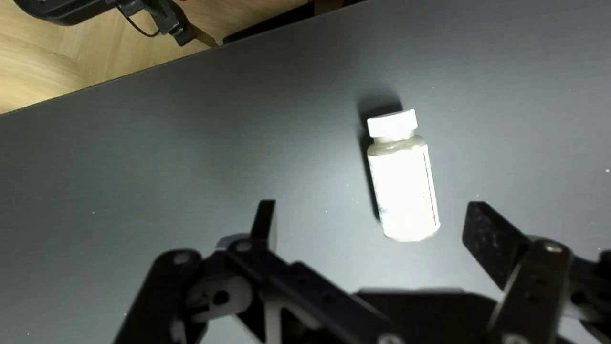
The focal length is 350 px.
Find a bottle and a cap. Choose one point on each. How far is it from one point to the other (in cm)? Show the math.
Bottle: at (397, 152), depth ≈ 29.0 cm
Cap: at (391, 124), depth ≈ 29.3 cm
Offset in the image plane ≈ 2.3 cm
Depth offset = 29.3 − 29.0 = 0.3 cm
Straight-line distance = √(offset in the image plane² + depth offset²) = √(2.3² + 0.3²) = 2.3 cm
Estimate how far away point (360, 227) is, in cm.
34.6
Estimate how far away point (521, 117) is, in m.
0.33
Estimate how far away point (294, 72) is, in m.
0.32
